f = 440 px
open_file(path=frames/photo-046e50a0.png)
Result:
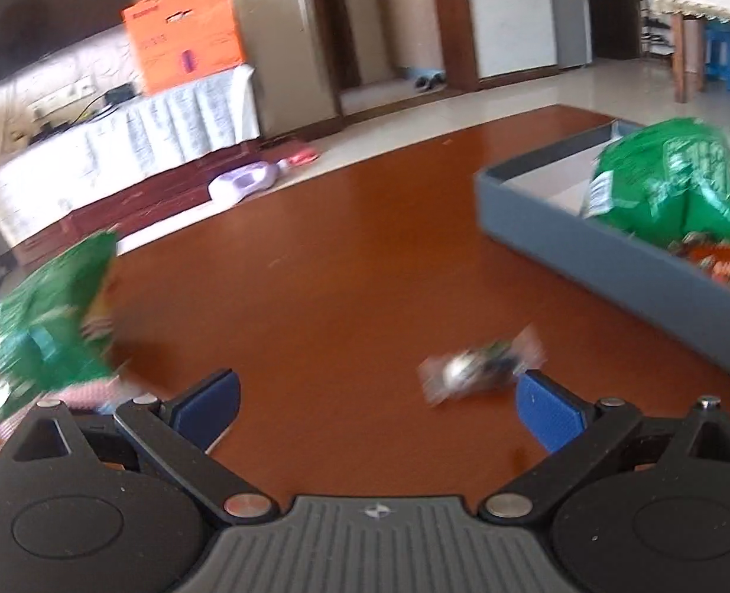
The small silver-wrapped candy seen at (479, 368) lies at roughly 188 millimeters from the camera.
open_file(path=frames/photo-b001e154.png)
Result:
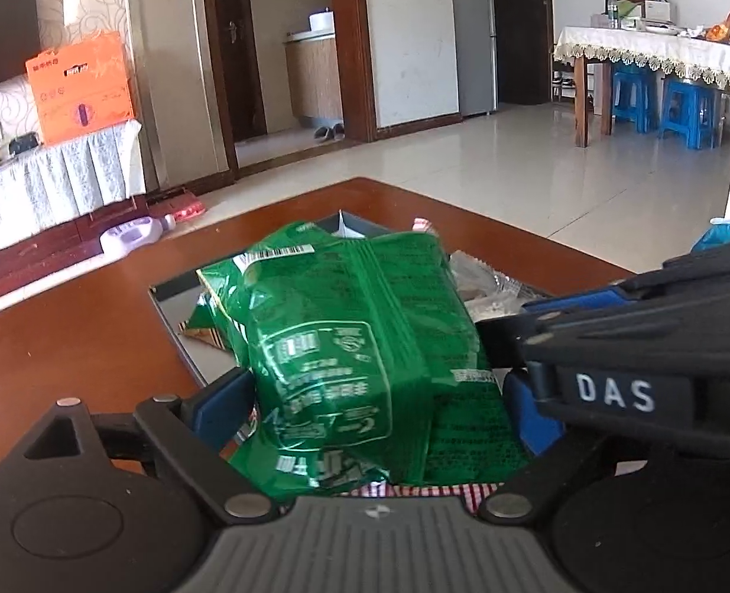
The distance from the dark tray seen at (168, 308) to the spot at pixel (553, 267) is 338 millimeters.
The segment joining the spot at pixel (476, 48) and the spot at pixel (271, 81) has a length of 1696 millimeters.
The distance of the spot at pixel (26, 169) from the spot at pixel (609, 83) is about 3635 millimeters.
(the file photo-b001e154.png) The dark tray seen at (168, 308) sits 343 millimeters from the camera.
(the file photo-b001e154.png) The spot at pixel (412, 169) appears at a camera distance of 2120 millimeters.
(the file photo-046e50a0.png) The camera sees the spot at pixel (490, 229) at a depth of 276 millimeters.
